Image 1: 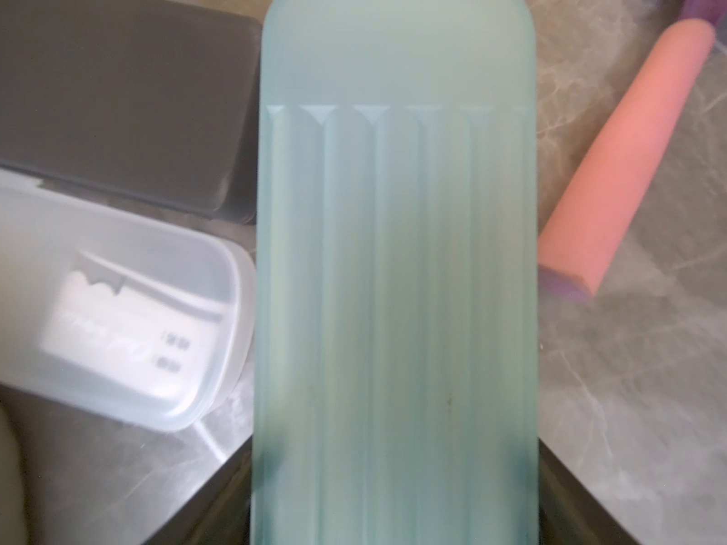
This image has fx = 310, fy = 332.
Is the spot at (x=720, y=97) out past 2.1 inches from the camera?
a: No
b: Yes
b
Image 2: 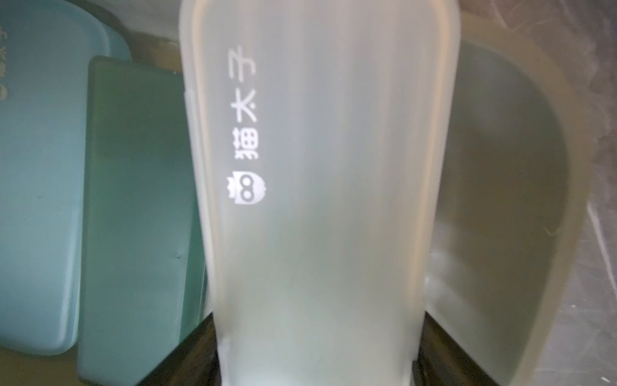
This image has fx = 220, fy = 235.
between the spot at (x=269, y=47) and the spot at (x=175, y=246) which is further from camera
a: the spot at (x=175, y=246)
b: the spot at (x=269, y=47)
a
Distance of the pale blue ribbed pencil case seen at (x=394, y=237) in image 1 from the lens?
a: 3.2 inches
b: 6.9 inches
a
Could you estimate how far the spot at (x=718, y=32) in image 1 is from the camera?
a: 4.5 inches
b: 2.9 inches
a
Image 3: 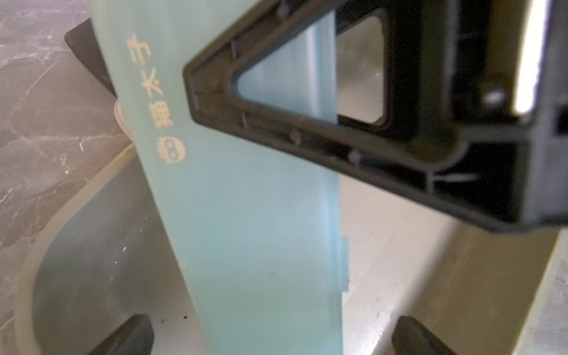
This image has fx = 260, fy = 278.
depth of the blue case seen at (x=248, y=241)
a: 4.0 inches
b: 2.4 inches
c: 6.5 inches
a
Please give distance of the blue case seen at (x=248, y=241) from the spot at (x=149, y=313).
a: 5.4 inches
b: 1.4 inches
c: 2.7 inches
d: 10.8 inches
a
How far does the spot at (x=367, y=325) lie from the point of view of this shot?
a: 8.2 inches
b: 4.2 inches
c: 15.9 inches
a
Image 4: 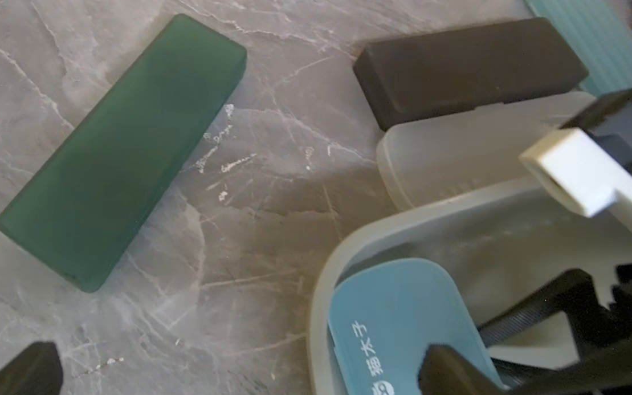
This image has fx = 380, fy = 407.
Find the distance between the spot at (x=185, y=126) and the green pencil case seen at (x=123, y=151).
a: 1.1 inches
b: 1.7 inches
b
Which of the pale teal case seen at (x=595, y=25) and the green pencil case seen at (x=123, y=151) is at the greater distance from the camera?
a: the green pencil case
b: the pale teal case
b
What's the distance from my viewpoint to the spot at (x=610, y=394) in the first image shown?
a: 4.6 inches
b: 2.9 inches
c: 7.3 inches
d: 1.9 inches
a
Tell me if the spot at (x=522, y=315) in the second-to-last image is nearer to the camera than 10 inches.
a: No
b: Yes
b
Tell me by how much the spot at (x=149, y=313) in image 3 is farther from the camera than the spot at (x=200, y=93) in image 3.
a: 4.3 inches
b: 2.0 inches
a
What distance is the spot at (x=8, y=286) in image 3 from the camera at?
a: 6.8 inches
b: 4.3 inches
a
